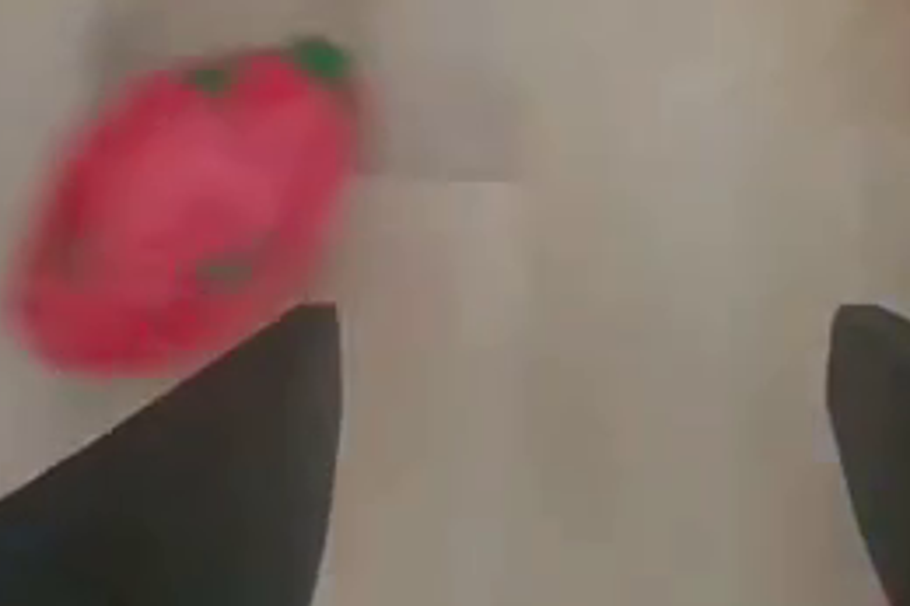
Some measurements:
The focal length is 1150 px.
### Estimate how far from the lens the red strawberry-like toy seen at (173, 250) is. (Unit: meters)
0.205 meters

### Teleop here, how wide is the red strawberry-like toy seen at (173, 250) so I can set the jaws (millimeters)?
50 millimeters

